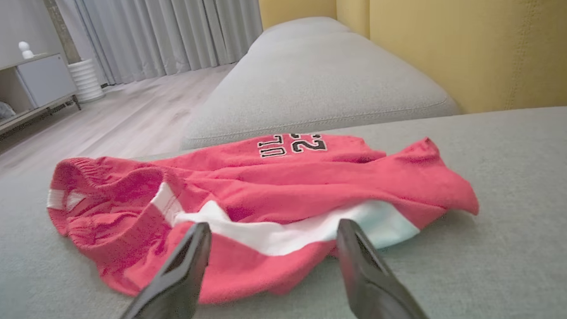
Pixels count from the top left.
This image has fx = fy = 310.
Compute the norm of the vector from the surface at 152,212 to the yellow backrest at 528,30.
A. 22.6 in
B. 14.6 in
A

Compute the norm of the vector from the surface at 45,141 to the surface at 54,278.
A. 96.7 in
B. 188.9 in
A

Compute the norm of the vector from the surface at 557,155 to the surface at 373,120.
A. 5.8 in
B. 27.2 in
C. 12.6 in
C

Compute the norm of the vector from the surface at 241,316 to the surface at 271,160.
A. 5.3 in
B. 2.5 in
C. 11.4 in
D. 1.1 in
A

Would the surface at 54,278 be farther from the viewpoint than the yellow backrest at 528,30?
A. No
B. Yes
A

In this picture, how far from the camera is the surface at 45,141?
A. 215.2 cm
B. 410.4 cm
A

